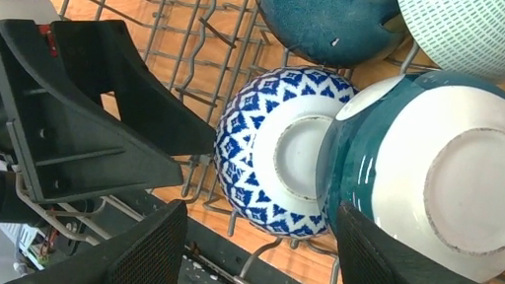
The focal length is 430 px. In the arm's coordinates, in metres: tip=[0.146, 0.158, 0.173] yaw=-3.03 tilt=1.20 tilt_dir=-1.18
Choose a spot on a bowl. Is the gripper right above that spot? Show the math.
Bowl: at (279, 113)
Going straight down, the gripper lands at: (412, 233)
Gap right in the image ≈ -0.040 m
Gap up in the image ≈ 0.063 m
Image right, in the arm's axes = (cos(yaw), sin(yaw)) = (cos(-3.03), sin(-3.03)) = (-0.994, -0.111)
Image up, in the arm's axes = (-sin(yaw), cos(yaw)) = (0.111, -0.994)
Move = gap right × image right + gap up × image up = -0.040 × (-0.994, -0.111) + 0.063 × (0.111, -0.994) = (0.047, -0.058) m
Goal = tip + move = (0.146, 0.158) + (0.047, -0.058) = (0.193, 0.100) m
Distance to move = √(0.047² + (-0.058)²) = 0.075 m
Lined up (within 0.02 m)? 0.075 ≥ 0.02, so no
